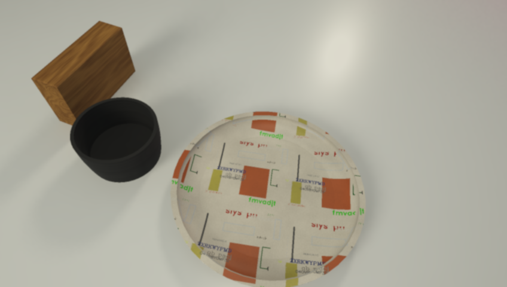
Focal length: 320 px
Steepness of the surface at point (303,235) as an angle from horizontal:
0°
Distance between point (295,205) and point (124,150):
0.153 metres
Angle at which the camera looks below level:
54°
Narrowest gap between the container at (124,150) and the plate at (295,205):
0.019 metres
